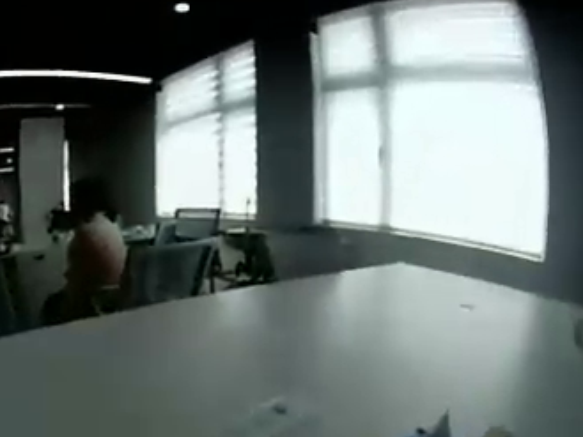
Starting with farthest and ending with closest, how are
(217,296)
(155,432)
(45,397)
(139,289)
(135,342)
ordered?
(139,289) → (217,296) → (135,342) → (45,397) → (155,432)

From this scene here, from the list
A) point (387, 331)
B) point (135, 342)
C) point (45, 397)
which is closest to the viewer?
point (45, 397)

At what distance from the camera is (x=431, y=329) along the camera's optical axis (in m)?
0.705

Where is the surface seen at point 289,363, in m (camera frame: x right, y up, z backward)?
(0.000, -0.221, -0.546)

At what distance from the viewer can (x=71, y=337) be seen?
24.40 inches

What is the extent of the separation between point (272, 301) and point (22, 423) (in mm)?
613

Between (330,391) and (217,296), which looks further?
(217,296)

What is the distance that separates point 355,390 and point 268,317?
1.049 feet

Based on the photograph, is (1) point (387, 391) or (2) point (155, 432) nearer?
(2) point (155, 432)

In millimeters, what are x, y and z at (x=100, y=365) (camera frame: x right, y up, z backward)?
(-307, -226, -511)

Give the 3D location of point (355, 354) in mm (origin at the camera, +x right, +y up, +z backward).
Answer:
(109, -218, -583)

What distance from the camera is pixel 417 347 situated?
2.022ft

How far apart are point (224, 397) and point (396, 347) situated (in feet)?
1.062

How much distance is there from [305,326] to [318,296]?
0.722 ft

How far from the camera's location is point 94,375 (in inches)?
18.72

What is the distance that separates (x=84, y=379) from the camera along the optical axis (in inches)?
18.13

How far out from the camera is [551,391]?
0.447 meters

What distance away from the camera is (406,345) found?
2.039ft

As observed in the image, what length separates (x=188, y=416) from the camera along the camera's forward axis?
1.277 ft

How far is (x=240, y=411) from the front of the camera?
40.8 cm

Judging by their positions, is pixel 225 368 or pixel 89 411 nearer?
pixel 89 411

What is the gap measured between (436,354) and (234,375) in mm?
348
